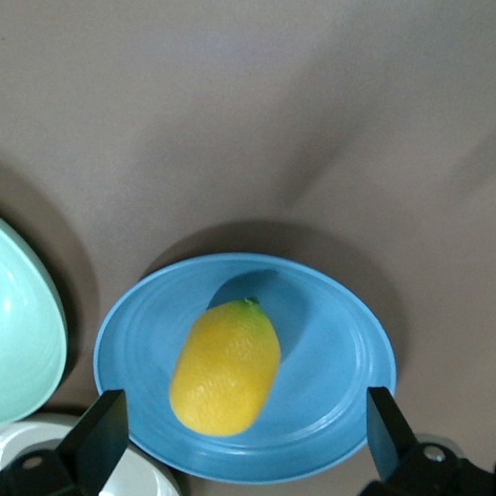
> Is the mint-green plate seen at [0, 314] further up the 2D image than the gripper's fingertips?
Yes.
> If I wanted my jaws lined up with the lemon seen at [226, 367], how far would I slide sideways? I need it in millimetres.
Probably 15 mm to the left.
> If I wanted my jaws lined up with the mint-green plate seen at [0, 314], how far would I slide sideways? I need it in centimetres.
16.8 cm to the left, roughly.
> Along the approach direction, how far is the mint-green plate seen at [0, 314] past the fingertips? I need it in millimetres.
About 102 mm.
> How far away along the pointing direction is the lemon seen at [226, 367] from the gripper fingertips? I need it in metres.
Estimated 0.053 m.
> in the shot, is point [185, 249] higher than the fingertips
Yes.
